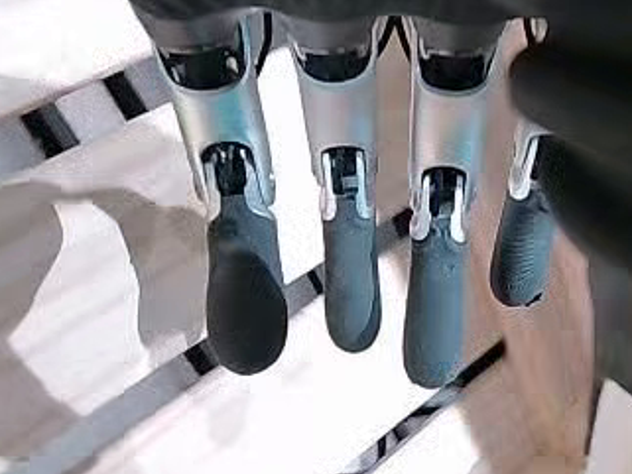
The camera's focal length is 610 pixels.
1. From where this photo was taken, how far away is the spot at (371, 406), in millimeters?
Approx. 204 mm
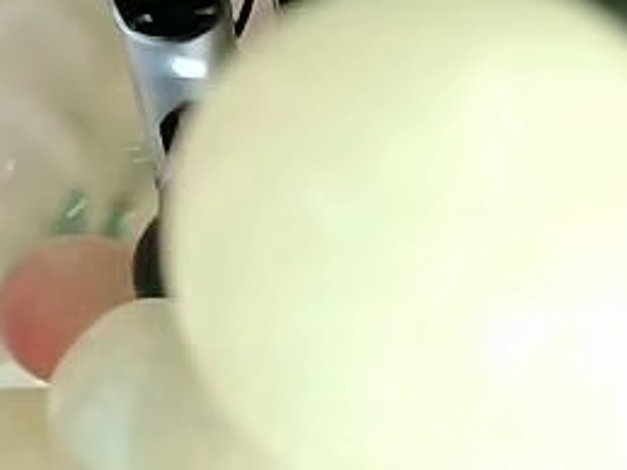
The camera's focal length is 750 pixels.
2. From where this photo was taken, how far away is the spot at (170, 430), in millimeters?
Approx. 75 mm
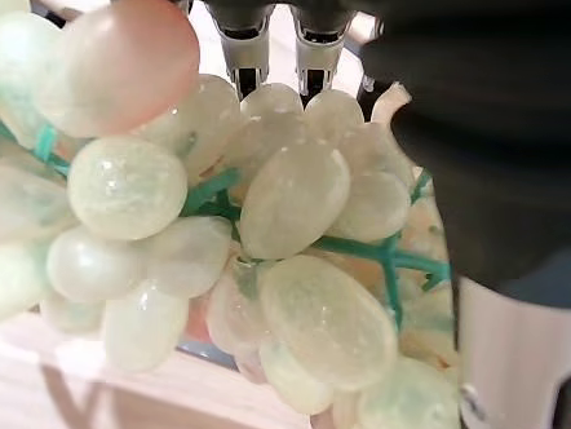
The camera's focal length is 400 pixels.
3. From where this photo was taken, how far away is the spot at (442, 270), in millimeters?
Approx. 98 mm
